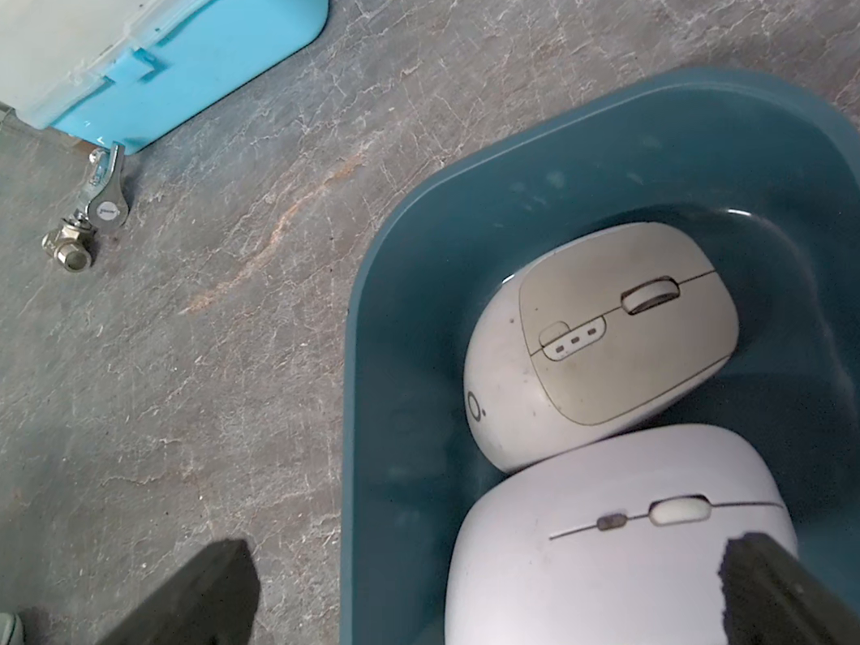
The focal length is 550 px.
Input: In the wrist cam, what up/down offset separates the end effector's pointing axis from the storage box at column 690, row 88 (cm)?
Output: 6.2 cm up
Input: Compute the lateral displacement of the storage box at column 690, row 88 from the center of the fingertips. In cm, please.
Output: 5.6 cm to the right
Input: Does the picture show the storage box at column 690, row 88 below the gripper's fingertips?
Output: no
